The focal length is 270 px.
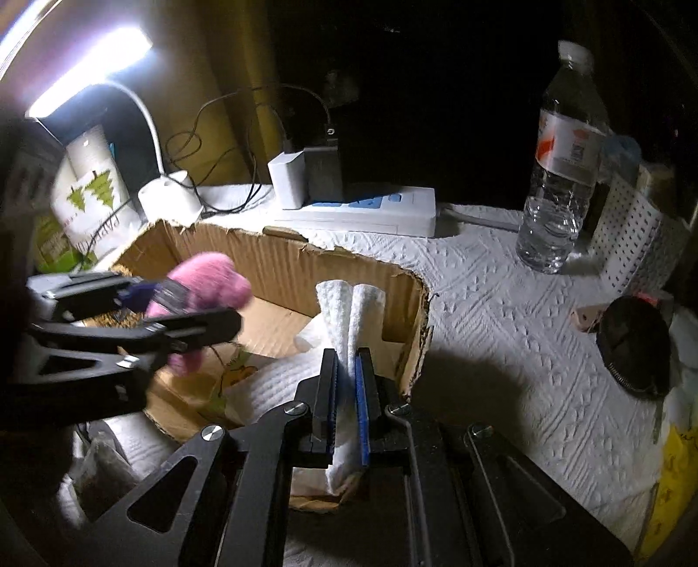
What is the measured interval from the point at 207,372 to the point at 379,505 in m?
0.15

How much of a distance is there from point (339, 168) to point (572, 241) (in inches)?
9.88

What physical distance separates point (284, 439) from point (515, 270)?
10.07 inches

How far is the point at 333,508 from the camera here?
2.84 inches

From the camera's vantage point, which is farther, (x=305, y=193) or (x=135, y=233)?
(x=135, y=233)

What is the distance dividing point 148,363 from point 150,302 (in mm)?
73

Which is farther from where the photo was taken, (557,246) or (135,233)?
(135,233)

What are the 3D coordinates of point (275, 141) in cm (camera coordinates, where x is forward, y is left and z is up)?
(45.5, 13.8, 27.7)

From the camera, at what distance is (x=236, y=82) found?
13.90 inches

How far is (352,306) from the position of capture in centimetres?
12.9

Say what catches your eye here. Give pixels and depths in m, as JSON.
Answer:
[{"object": "white cloth", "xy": [349, 319], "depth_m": 0.125}]

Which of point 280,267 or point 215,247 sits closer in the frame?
point 280,267

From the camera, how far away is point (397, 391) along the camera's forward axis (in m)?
0.09

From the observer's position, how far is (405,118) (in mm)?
319

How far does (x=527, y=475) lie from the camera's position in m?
0.04

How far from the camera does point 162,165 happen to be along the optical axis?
0.990 feet

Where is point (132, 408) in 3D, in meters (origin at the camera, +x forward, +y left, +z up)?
(0.061, 0.072, -0.041)

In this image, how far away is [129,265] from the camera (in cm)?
20.2
